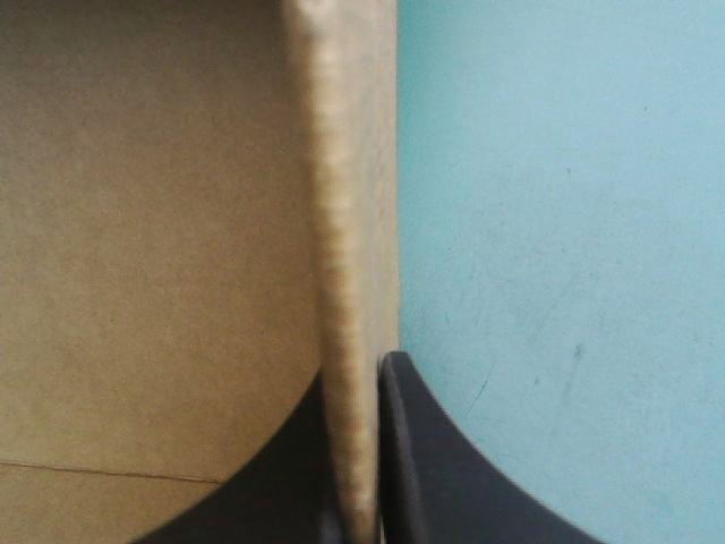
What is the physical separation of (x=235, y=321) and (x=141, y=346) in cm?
3.2

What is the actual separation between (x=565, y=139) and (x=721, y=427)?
0.793 ft

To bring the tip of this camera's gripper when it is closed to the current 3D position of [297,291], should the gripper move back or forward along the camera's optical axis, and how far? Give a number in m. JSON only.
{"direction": "forward", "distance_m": 0.040}

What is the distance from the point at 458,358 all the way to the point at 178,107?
31.3cm

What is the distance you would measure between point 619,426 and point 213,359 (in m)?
0.32

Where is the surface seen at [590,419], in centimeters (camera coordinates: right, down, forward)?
(15.8, 12.0, 38.9)

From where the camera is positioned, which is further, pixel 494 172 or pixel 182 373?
pixel 494 172

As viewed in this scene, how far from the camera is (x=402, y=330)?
1.398 ft

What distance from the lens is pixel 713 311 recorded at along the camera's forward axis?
1.339 feet

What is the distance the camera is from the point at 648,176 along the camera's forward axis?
45.3 cm

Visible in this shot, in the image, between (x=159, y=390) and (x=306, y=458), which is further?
(x=159, y=390)

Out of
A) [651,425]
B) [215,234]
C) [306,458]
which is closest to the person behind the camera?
[306,458]

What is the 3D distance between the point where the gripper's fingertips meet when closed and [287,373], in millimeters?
54

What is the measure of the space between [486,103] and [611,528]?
338 millimetres

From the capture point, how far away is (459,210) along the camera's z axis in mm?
459

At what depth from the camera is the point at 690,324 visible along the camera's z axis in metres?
0.41

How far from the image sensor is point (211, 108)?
151 mm

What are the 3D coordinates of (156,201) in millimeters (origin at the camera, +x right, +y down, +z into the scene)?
(-58, -13, 160)

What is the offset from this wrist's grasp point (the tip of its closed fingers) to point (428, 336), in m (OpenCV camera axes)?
(0.050, 0.036, 0.300)

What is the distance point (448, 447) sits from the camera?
83mm

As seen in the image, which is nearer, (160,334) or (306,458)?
(306,458)

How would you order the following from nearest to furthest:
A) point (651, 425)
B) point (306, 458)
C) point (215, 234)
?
1. point (306, 458)
2. point (215, 234)
3. point (651, 425)

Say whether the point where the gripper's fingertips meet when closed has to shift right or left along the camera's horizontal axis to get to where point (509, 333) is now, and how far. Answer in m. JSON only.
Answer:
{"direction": "right", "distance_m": 0.109}

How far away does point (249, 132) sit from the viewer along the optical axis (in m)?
0.15

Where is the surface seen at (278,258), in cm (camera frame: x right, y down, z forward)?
(-2.4, 0.4, 16.1)

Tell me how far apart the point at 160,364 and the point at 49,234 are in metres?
0.05

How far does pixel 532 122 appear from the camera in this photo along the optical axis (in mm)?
483
